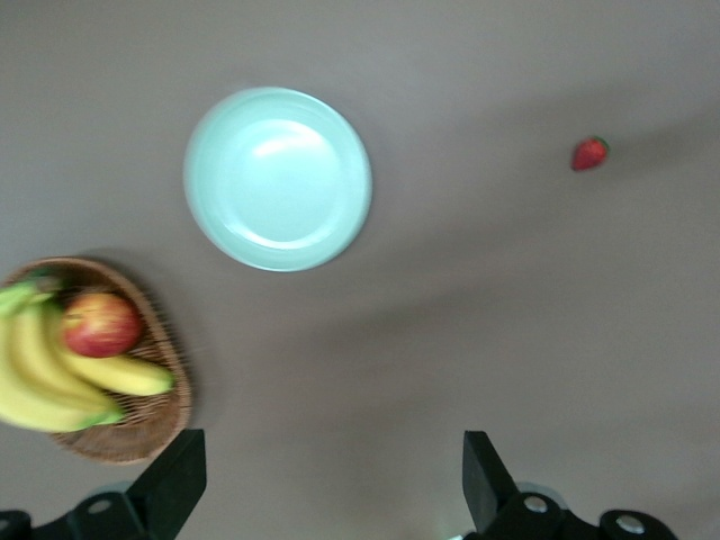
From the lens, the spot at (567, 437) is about 57.5 centimeters away.
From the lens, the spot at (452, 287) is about 52.8 centimeters away.
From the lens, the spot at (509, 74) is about 47.0 centimeters away.
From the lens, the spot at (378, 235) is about 51.5 centimeters away.
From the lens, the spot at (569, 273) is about 52.2 centimeters away.
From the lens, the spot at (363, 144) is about 49.0 centimeters away.
